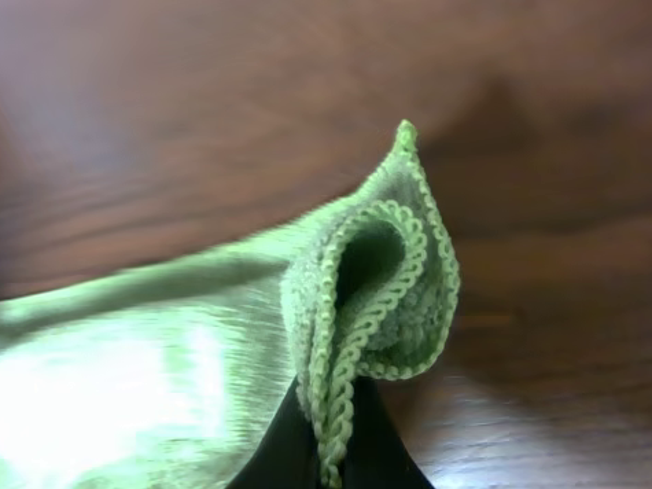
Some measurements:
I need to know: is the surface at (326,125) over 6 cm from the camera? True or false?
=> True.
